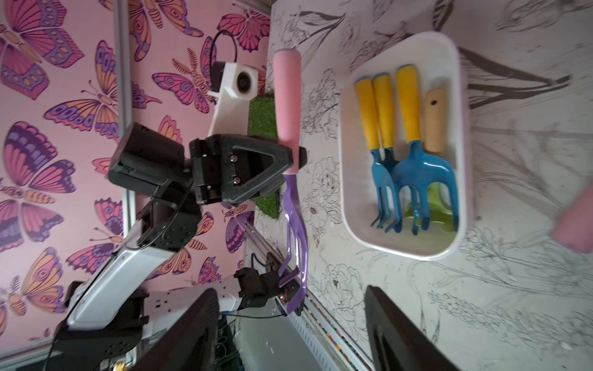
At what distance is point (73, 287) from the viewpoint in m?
0.361

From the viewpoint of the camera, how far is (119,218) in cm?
62.5

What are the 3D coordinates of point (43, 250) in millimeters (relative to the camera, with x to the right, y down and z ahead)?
(-657, 171, 553)

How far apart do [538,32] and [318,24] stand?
1.230 ft

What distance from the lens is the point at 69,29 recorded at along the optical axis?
1.616ft

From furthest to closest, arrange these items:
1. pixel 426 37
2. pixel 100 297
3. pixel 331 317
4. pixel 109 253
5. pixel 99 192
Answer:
pixel 109 253, pixel 99 192, pixel 331 317, pixel 100 297, pixel 426 37

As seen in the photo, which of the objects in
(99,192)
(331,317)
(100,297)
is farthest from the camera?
(99,192)

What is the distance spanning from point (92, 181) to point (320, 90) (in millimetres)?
651

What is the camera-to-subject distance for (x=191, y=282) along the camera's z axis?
811 mm

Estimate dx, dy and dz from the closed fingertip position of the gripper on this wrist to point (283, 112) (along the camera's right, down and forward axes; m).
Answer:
(-0.007, -0.104, 0.078)

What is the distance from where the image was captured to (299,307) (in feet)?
1.792

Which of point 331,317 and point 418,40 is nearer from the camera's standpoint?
point 418,40

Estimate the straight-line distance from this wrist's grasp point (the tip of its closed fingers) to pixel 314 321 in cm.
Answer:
48.8

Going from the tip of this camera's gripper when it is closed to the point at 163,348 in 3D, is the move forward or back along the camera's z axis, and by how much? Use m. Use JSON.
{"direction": "back", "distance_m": 0.033}

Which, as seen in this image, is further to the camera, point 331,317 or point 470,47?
point 331,317

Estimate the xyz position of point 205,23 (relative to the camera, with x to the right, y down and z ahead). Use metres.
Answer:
(-0.260, -0.447, 0.634)

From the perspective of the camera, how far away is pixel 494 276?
235mm

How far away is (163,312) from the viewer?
0.410m

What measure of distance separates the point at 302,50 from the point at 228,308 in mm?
616

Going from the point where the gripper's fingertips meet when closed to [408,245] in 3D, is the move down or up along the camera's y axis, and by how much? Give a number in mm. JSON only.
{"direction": "down", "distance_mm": 26}

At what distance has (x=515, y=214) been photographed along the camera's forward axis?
0.221m

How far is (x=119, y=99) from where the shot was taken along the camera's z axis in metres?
0.549

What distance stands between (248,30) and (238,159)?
0.687m

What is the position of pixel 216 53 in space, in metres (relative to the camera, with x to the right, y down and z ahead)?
(-0.238, -0.383, 0.666)

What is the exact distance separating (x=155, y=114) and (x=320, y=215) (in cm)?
55.5

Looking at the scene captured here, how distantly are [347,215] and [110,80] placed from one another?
673mm
